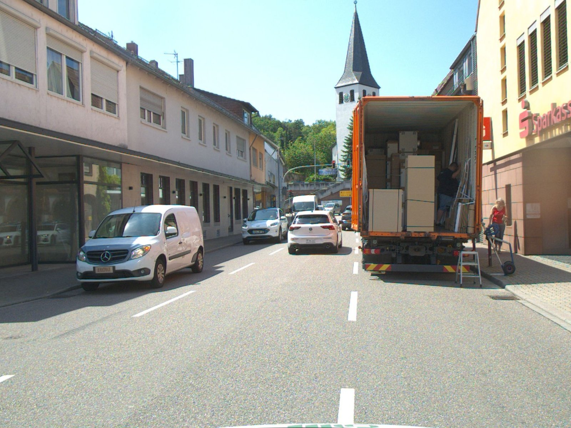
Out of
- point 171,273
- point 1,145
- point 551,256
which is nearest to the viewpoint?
point 171,273

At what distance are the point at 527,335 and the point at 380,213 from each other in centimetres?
583

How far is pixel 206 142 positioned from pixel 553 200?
1859cm

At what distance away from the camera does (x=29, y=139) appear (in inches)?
564

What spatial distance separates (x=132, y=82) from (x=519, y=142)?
13.9 metres

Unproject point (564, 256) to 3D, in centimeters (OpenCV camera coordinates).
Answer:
(772, 113, 1570)

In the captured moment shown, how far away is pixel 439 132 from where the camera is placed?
19160 millimetres

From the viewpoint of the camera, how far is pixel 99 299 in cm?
1139

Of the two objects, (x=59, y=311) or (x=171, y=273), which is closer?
(x=59, y=311)

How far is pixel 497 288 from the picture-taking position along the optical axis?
1144 centimetres

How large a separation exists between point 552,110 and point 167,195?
53.8 feet

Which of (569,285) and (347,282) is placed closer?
(569,285)

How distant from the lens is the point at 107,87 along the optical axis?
64.1 ft

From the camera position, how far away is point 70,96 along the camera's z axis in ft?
57.8

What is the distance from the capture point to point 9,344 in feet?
23.4

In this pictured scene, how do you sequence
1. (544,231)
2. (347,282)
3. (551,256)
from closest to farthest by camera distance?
(347,282) < (551,256) < (544,231)

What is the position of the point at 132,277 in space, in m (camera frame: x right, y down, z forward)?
(-3.23, 1.29, 12.31)

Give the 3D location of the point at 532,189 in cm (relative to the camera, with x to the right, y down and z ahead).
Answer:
(731, -69, 1686)

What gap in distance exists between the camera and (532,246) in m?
16.9

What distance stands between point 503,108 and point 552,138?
16.2ft

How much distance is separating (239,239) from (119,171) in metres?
10.6

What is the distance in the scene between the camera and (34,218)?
60.3 feet

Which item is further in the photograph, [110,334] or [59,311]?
[59,311]
